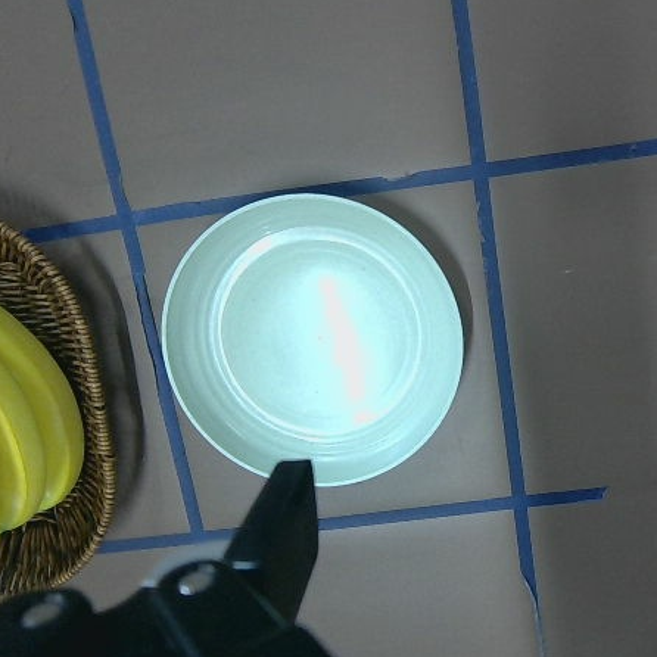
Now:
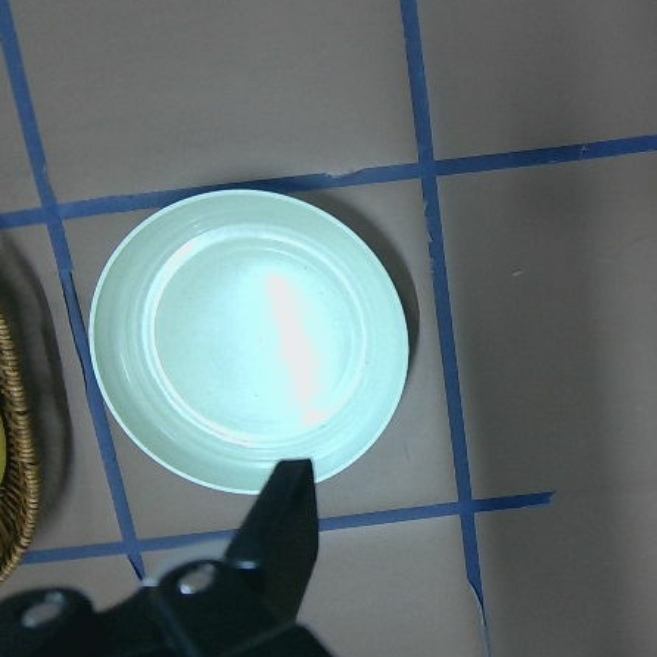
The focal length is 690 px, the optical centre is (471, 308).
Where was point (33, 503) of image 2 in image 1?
[109, 493]
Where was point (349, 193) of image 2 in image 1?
[405, 196]
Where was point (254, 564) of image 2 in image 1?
on the gripper
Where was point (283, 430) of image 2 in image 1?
[342, 426]
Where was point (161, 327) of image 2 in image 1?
[227, 327]
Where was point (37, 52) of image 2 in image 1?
[113, 68]
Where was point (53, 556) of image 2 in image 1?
[127, 545]
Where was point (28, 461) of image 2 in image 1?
[105, 454]
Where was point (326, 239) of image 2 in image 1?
[383, 240]
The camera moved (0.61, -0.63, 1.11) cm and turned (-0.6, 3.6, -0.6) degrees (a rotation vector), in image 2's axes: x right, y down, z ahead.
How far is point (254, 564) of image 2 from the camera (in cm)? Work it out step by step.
In image 1: it moves with the camera, so can't triangulate
Depth by eye ≈ 10.9 cm
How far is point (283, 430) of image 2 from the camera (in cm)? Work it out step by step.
In image 1: (342, 426)
Lens distortion: small
Corrected for the turn = (342, 426) rotated by (0.6, -3.6, 0.6) degrees = (296, 419)
Shift in x = 296 - 283 = 13 px
Pixels from centre = 296 - 471 = -175 px
Depth = (focal length × move right - pixels from centre × move ahead) / shift = (690 × 0.61 - (-175) × 1.11) / 13 = (420.9 - (-194.25)) / 13 = 615.15 / 13 = 47.3 cm
